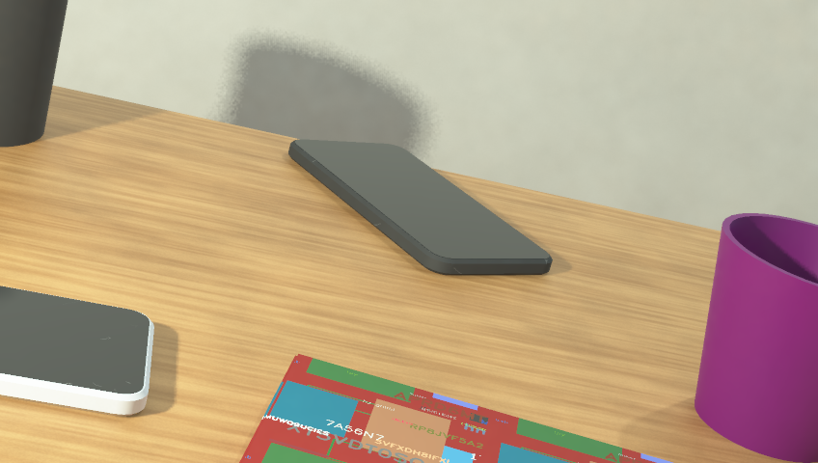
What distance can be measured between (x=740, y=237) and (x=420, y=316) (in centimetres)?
13.5

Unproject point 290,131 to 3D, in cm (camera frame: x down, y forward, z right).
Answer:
(-7.2, 115.9, -8.6)

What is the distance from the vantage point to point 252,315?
0.624m

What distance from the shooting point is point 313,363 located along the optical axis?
56.2 cm

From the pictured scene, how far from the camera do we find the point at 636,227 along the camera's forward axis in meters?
0.856

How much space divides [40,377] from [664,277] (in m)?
0.368

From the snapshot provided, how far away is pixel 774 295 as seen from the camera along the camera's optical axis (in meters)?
0.597

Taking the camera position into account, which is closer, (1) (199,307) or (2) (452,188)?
(1) (199,307)

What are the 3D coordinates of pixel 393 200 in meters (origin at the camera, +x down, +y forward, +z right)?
(-0.015, 0.770, -0.008)

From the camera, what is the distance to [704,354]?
25.14 inches

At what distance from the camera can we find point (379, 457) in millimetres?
509

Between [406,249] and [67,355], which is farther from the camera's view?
[406,249]

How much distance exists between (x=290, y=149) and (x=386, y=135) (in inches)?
13.95

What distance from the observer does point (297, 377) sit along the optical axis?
1.799 feet

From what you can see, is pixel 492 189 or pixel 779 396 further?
pixel 492 189

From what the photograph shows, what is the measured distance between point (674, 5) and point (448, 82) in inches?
6.75

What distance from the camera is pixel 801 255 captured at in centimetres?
66.3
